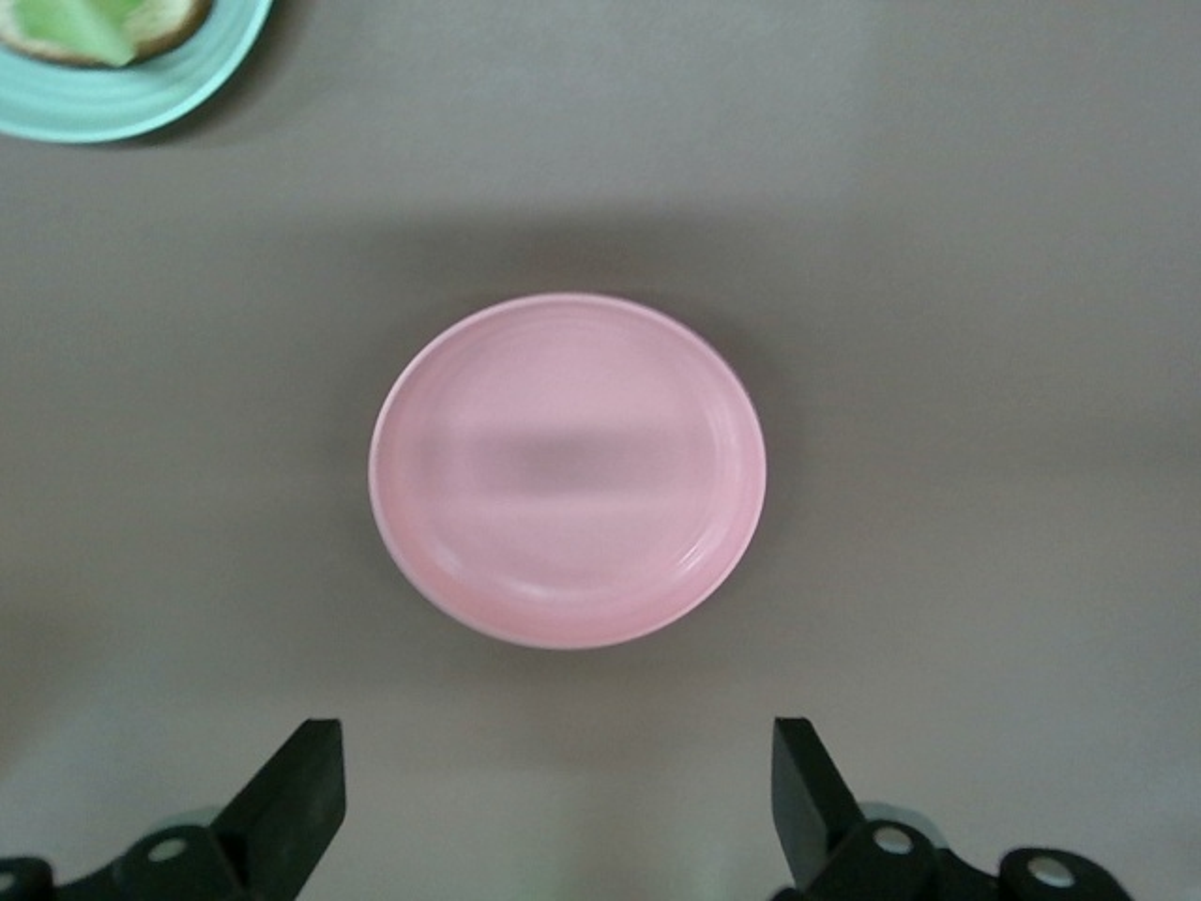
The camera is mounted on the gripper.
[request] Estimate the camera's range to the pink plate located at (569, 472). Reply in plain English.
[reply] The range from the camera to the pink plate located at (569, 472) is 391 mm.
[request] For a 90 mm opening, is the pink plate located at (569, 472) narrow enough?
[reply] No.
